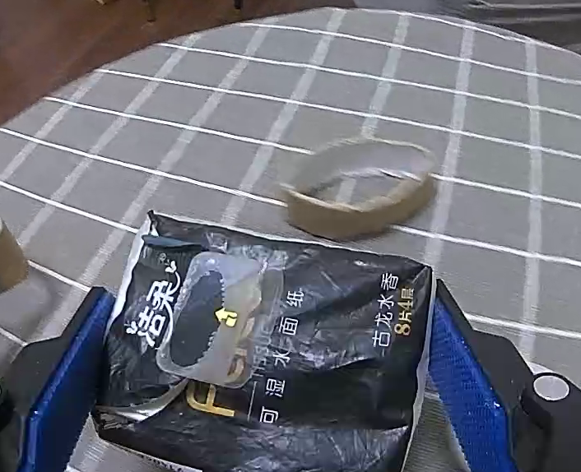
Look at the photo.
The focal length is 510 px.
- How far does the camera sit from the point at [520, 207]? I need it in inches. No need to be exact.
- The camera is 8 in from the point at [520, 207].
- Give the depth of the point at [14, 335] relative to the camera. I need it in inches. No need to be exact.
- Close to 7 in.
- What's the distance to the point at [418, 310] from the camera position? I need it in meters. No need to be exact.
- 0.11 m.
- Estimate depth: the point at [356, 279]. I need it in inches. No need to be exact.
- The point at [356, 279] sits about 4 in away.
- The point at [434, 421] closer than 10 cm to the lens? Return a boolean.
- false
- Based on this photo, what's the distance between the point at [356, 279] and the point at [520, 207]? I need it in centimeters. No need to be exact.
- My estimate is 13 cm.
